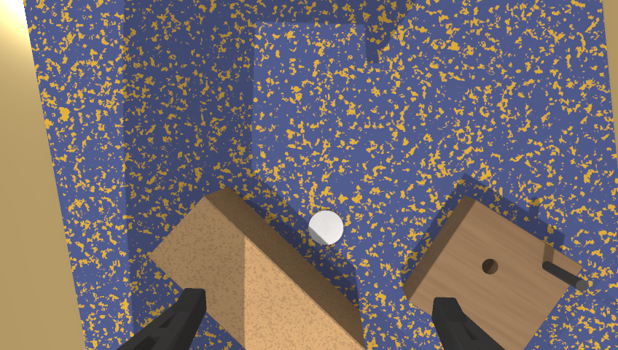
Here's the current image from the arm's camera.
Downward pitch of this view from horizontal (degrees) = 84 degrees
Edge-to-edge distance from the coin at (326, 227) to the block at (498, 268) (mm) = 52mm
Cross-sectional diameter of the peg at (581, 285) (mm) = 6mm
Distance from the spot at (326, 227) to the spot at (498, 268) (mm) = 106mm
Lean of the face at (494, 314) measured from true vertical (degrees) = 90 degrees
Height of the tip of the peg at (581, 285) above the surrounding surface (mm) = 33mm
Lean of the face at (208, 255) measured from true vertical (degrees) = 90 degrees
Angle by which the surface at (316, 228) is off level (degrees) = 0 degrees
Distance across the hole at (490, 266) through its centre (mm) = 9mm
